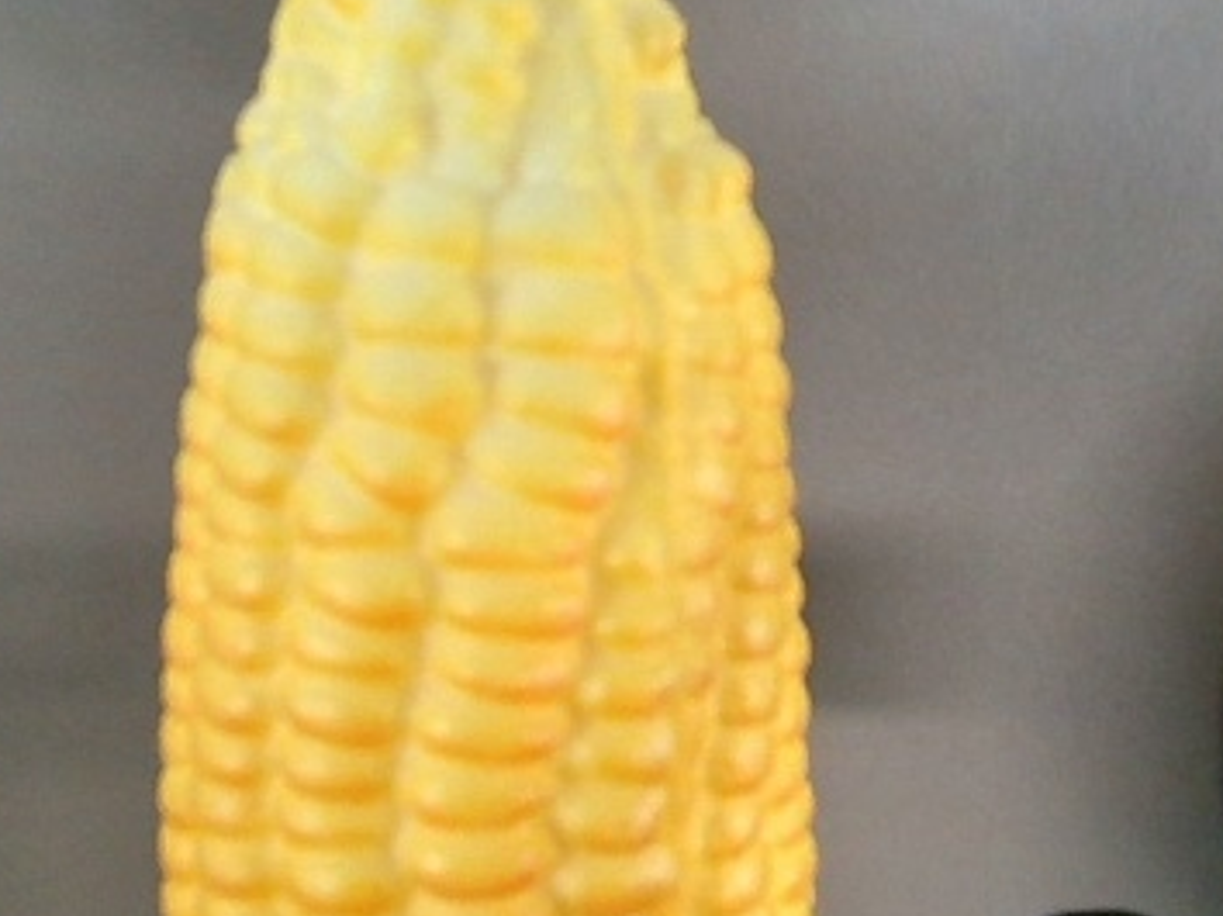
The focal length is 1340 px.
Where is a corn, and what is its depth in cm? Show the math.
Location: (485, 789)
Edges: (184, 404), (785, 404)
Apparent size = 785 - 184 = 601 px
True size: about 4.2 cm
Distance from the camera = focal length * true size / apparent size = 1340 * 4.2 / 601 = 9.4 cm
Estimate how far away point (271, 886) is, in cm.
9.0
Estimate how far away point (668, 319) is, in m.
0.089
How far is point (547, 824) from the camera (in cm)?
8.7
